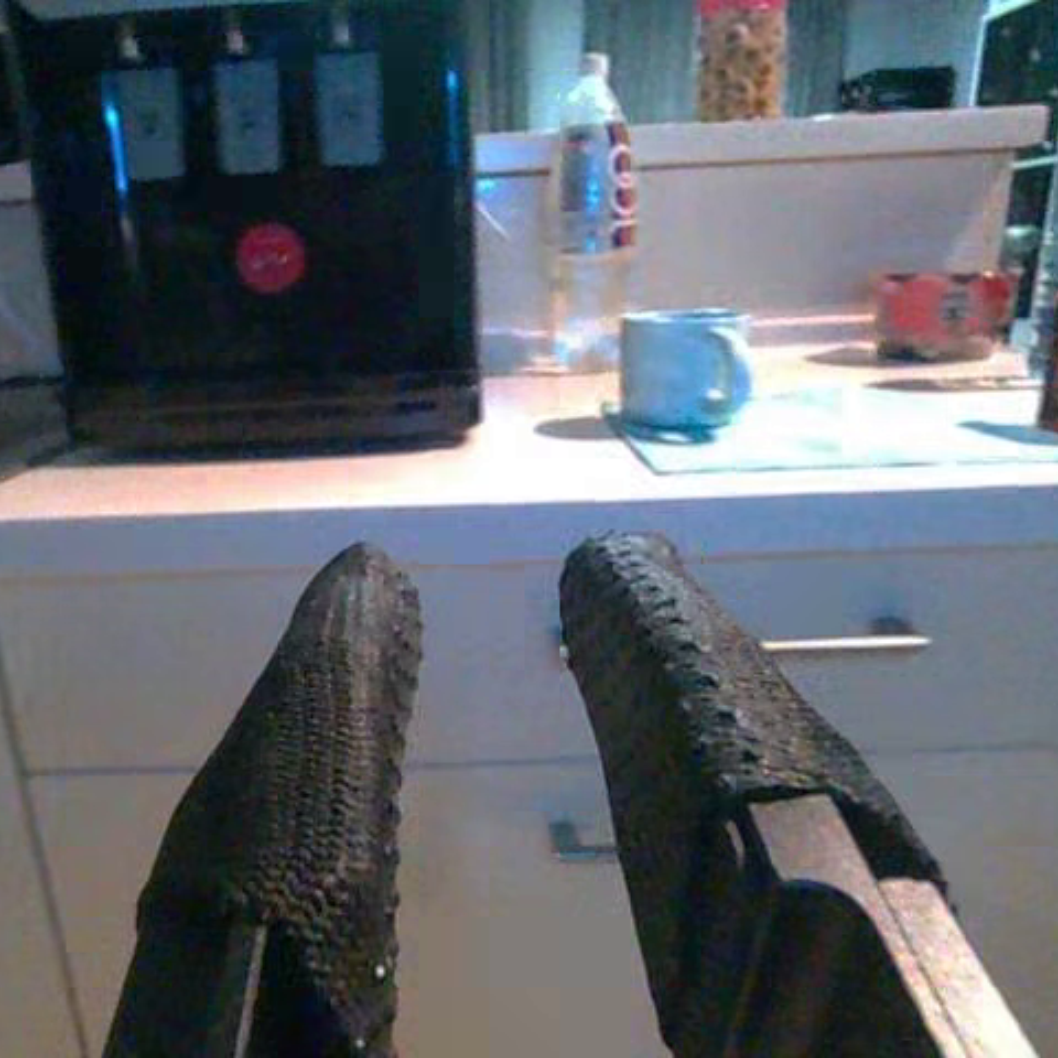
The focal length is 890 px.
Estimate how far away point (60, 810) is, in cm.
51.4
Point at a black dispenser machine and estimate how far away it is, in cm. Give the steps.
Position in the image: (254, 166)
Edge pixels: (41, 225), (471, 210)
Size in the image = √((471 - 41)² + (225 - 210)²) = 430 px
Real size ≈ 27.4 cm
Distance from the camera = focal length × real size / size in the image = 890 × 27.4 / 430 = 56.7 cm
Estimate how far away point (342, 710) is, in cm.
7.2
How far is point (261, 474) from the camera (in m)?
0.531
